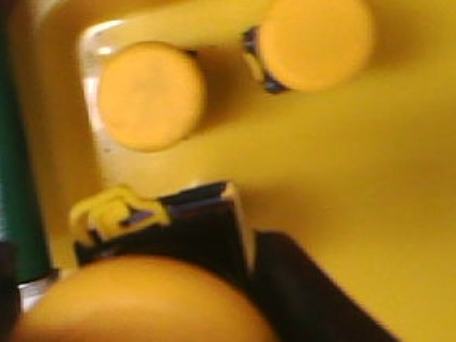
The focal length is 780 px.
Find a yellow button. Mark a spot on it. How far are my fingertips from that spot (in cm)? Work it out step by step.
Where the fingertips would meet: at (150, 300), depth ≈ 11.7 cm
Yellow button: at (152, 87), depth ≈ 26.4 cm
Ahead = object depth - fingertip depth = 26.4 - 11.7 = 14.7 cm
Right of the fingertips ≈ 0.4 cm
Down from the fingertips ≈ -3.1 cm
Straight-line distance = sqrt(ahead^2 + right^2 + down^2) = sqrt(14.7^2 + 0.4^2 + (-3.1)^2) = 15.0 cm
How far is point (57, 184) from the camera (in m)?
0.316
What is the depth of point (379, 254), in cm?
33.2
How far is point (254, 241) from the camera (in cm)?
11.0
